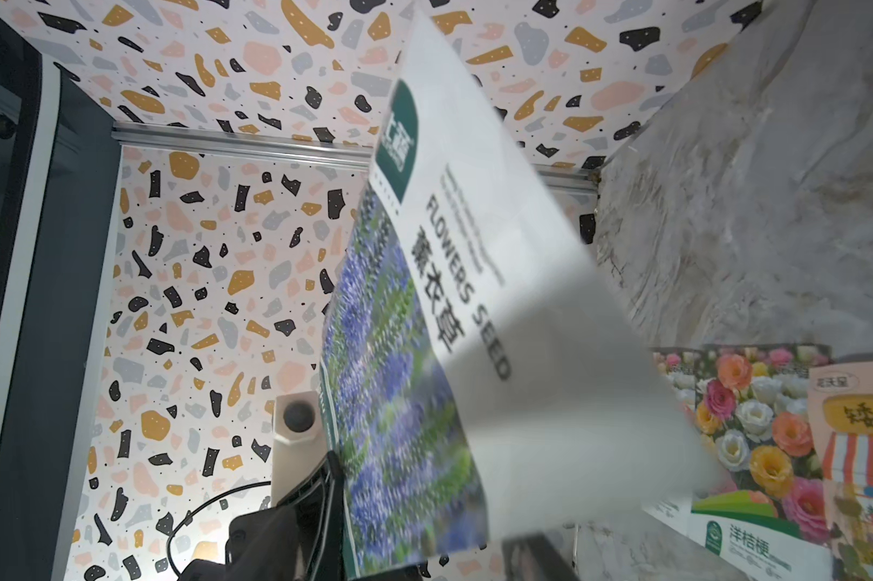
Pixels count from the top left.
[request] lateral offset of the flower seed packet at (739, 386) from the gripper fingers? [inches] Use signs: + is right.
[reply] 12
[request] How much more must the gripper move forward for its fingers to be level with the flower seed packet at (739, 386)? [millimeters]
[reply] 205
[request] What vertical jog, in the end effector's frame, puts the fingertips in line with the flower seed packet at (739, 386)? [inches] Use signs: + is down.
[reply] 4
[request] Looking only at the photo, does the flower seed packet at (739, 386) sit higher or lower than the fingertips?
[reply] higher
